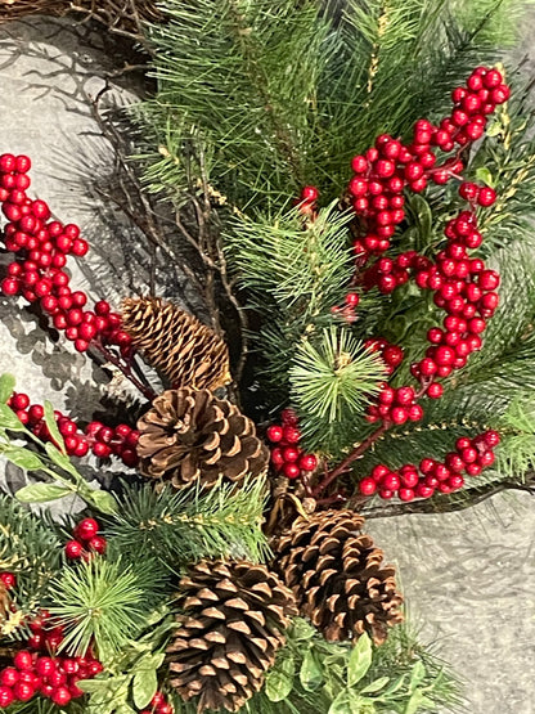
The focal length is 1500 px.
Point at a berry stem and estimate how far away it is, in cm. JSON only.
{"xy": [351, 458], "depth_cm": 82.3}
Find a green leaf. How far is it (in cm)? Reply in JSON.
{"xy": [41, 493], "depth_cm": 74.4}
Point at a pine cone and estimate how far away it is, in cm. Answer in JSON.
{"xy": [228, 632], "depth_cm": 75.3}
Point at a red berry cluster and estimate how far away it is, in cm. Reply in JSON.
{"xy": [452, 296], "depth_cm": 76.9}
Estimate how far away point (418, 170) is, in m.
0.78
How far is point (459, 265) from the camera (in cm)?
76.7
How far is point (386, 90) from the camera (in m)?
0.83
